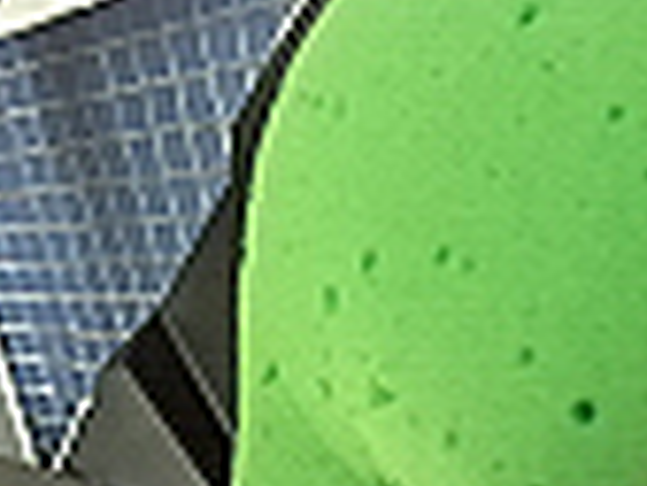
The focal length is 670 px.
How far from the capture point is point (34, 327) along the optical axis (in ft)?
3.514

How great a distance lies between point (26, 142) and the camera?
3.090ft

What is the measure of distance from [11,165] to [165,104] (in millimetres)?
329

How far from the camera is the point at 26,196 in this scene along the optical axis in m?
0.979

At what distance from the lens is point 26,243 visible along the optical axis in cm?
101.2

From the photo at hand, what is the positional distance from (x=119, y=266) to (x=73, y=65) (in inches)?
10.03

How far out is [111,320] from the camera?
956 mm

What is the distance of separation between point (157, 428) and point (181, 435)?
0.019 meters

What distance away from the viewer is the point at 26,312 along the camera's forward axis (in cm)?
107.0

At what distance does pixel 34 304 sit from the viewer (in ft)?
3.448

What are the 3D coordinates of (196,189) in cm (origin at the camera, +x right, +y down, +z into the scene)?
(-14.3, -6.1, 79.0)

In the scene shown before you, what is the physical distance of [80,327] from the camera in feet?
3.289

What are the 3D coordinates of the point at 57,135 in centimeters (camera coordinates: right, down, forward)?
(-33.7, -13.8, 90.1)

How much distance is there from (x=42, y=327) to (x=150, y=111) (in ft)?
1.467
